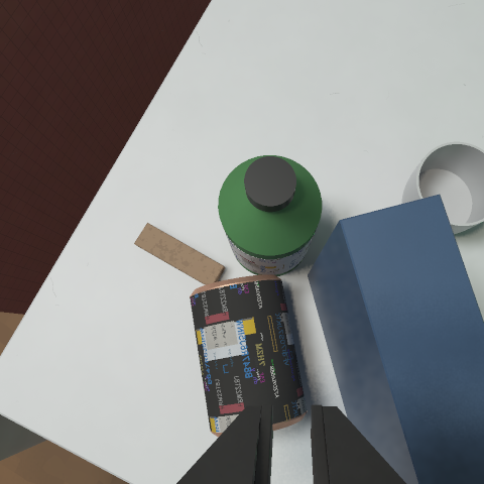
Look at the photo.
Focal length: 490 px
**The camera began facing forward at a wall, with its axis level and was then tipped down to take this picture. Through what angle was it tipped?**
about 78 degrees

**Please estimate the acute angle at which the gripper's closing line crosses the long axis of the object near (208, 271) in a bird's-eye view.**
about 29 degrees

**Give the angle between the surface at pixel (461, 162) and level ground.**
about 87 degrees

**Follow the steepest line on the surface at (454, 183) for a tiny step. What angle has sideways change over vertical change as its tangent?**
about 90 degrees

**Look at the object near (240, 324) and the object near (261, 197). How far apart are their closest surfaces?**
about 0.4 cm

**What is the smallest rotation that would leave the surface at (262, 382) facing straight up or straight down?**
about 14 degrees

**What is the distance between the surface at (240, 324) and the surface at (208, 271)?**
about 8.2 cm

